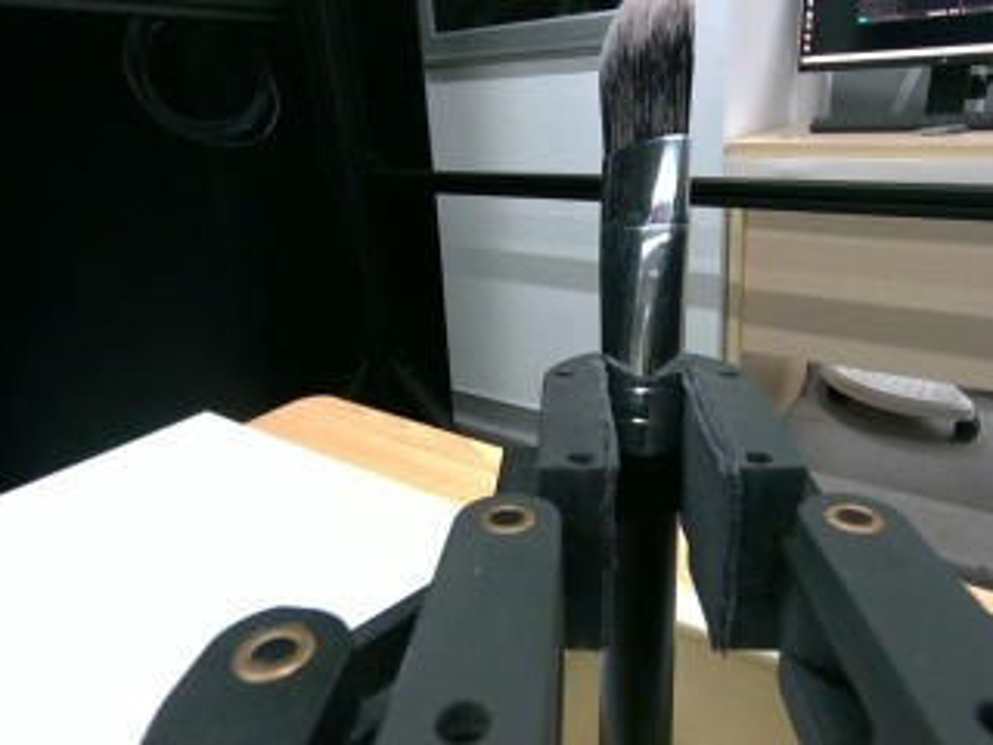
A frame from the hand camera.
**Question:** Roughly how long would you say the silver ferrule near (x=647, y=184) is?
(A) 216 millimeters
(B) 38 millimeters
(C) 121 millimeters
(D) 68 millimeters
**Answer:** B

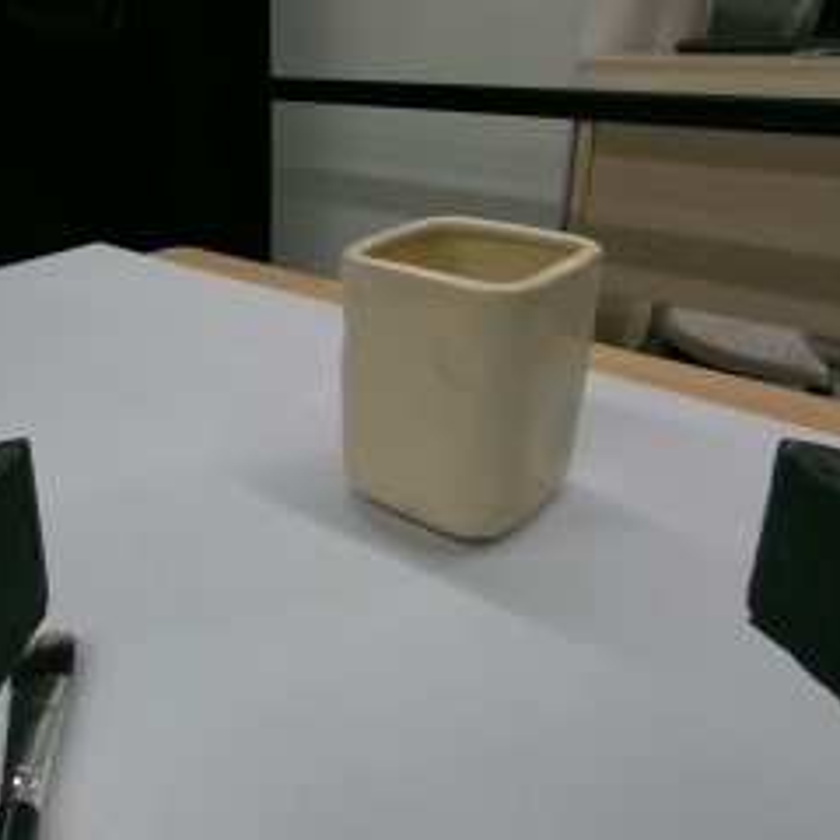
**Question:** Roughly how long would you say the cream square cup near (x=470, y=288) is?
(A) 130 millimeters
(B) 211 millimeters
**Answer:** A

